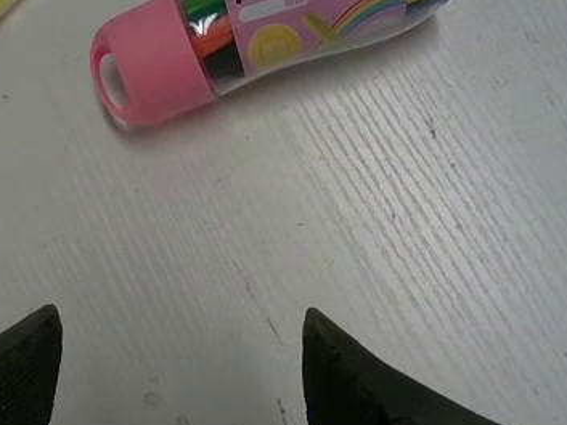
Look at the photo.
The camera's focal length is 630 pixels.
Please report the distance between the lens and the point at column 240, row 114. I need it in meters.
Somewhere near 0.26 meters.

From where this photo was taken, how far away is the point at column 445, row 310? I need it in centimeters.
Approximately 24 centimeters.

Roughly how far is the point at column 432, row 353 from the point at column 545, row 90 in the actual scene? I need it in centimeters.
It's about 11 centimeters.

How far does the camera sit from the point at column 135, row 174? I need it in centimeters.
Approximately 25 centimeters.

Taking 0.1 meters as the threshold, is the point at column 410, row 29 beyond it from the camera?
Yep

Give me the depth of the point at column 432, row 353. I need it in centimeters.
That's 24 centimeters.

